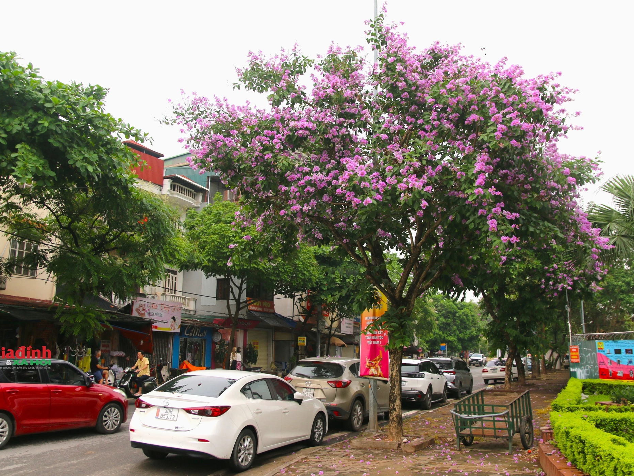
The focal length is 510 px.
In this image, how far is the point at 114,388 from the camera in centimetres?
1124

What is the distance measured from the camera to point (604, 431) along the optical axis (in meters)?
6.57

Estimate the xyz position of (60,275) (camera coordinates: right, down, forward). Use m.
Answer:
(-7.30, 1.06, 14.64)

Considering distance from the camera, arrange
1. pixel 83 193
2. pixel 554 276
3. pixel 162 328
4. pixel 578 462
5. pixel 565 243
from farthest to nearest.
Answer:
pixel 162 328 > pixel 554 276 > pixel 83 193 > pixel 565 243 > pixel 578 462

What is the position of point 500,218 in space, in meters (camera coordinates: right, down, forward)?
(2.82, -0.31, 7.92)

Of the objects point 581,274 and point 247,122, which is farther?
point 581,274

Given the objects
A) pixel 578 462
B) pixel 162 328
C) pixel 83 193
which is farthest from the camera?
pixel 162 328

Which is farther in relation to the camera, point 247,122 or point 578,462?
point 247,122

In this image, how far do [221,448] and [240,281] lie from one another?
23.1 meters

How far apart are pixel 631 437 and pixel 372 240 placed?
522 cm

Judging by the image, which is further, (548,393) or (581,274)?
(548,393)

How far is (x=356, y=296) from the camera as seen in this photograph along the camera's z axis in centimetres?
1006

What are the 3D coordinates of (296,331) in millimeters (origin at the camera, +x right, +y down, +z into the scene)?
(-1400, 6244, 34404)

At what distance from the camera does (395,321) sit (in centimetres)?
934

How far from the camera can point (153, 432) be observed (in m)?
7.18

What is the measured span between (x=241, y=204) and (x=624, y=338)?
492 inches

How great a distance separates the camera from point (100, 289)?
15971mm

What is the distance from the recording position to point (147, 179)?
84.3 ft

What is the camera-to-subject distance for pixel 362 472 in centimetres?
723

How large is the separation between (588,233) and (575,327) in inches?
1244

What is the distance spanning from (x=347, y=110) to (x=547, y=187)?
3.87 metres

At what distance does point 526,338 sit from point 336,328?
17.2 meters

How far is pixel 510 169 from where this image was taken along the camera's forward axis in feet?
29.5
